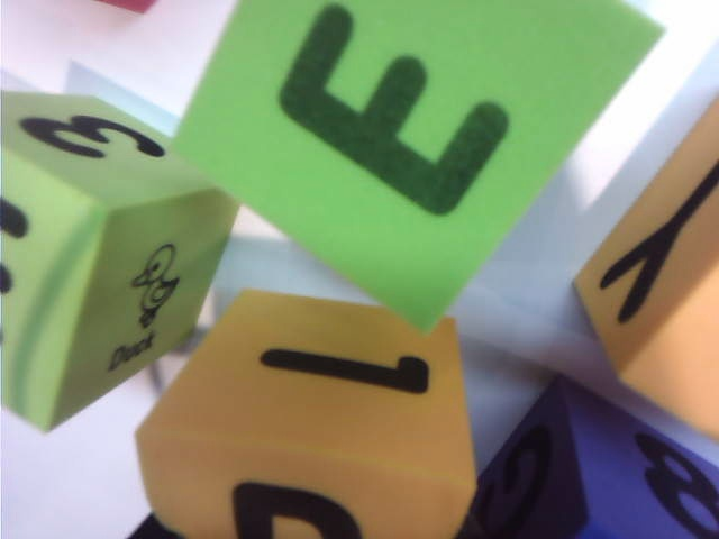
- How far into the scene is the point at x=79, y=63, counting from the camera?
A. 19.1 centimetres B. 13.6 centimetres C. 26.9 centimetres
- B.
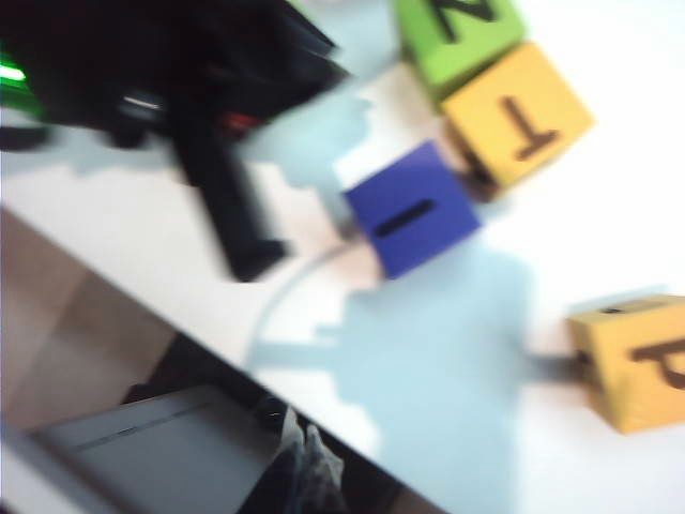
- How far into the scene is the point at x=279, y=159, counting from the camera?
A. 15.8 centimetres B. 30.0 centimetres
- B.
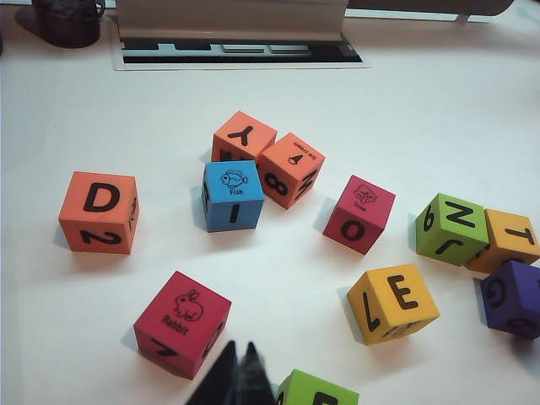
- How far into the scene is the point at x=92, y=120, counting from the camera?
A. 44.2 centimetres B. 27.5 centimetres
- A.
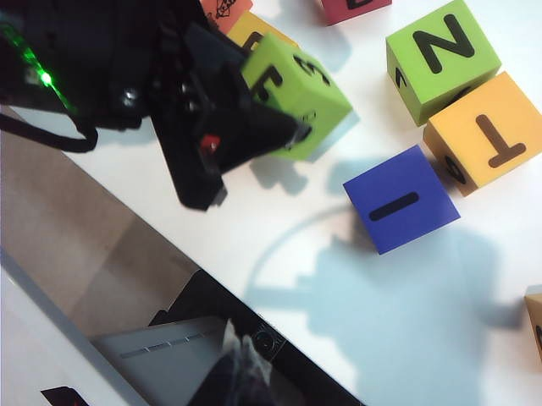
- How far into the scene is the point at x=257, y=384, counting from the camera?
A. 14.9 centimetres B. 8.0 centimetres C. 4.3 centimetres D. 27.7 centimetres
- B.
